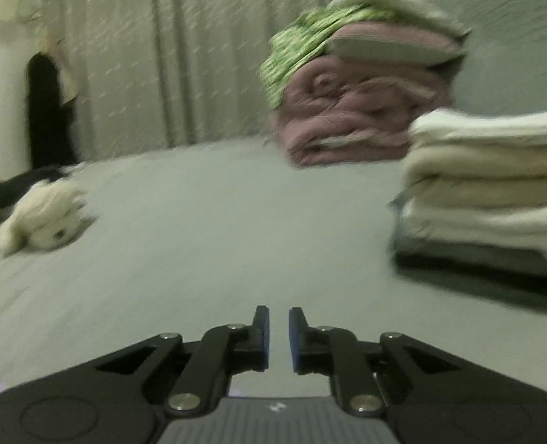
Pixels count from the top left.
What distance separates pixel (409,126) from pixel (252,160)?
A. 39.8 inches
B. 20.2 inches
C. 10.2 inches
B
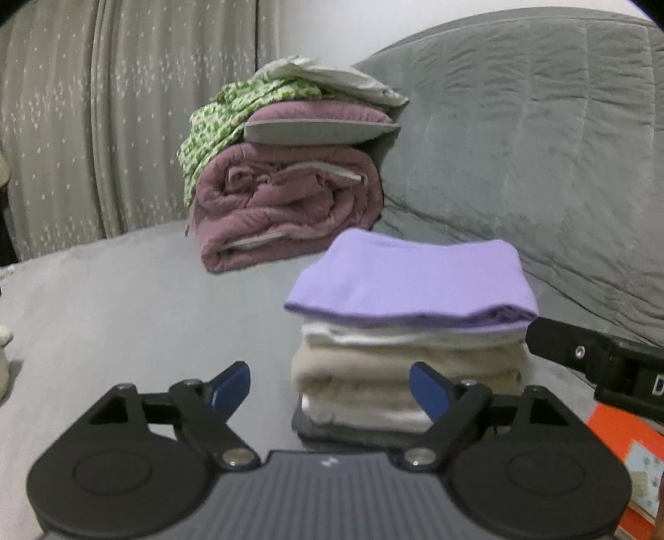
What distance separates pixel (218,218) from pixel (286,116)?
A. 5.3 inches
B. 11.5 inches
B
